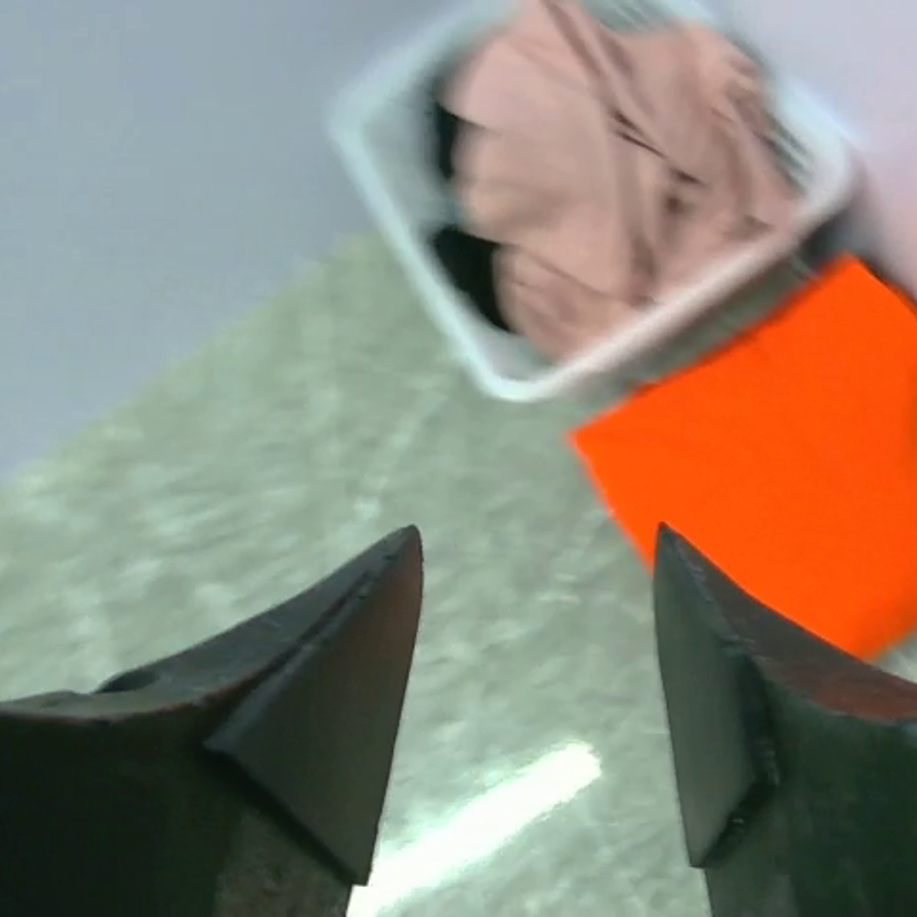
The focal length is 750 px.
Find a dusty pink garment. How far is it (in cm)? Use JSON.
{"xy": [616, 163], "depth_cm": 47.7}
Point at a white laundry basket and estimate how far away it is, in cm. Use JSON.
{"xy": [379, 115], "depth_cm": 61.7}
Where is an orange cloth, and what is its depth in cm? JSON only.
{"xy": [828, 457], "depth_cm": 43.8}
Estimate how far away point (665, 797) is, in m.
0.44
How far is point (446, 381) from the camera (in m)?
0.61
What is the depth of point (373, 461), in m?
0.60
